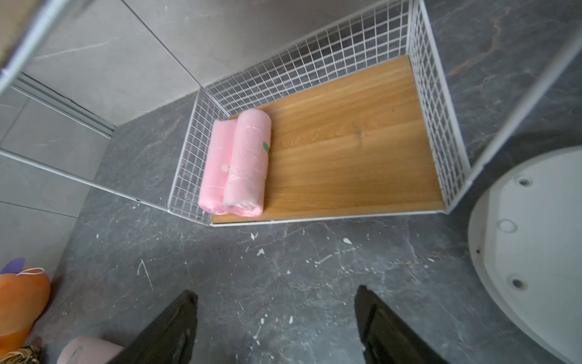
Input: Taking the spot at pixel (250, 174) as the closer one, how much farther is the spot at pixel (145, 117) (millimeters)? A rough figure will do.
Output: 333 millimeters
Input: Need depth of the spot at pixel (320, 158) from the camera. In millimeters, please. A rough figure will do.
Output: 263 millimeters
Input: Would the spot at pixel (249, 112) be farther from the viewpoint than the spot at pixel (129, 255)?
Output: No
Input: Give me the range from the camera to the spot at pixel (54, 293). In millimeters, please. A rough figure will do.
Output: 472 millimeters
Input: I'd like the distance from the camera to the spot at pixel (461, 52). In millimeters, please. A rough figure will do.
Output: 240 millimeters
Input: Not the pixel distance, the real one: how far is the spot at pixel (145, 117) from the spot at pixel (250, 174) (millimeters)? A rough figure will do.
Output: 506 millimeters
